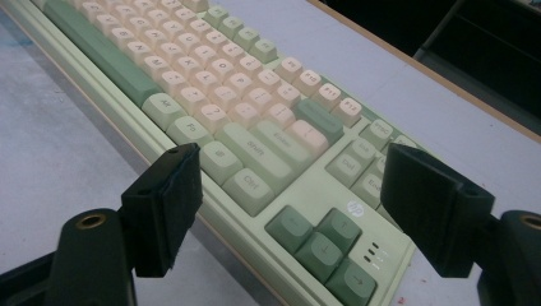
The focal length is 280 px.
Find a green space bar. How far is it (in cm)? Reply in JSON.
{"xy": [130, 79], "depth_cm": 16.7}
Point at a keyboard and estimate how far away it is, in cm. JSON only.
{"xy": [181, 73], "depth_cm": 18.8}
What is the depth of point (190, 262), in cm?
13.7
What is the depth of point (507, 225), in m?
0.061
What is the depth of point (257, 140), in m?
0.163
